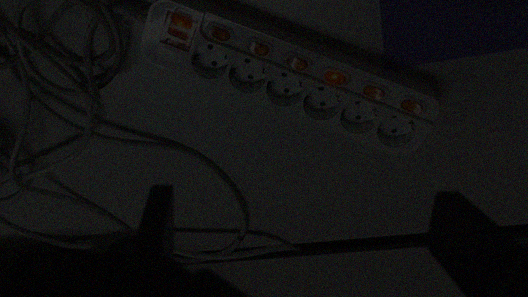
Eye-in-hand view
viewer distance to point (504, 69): 523 mm
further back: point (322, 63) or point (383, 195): point (383, 195)
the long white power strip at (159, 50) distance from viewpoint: 491 mm
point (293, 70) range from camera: 498 mm
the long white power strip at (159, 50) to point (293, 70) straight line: 139 mm
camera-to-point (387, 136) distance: 540 mm
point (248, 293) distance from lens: 738 mm
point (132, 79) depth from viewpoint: 555 mm
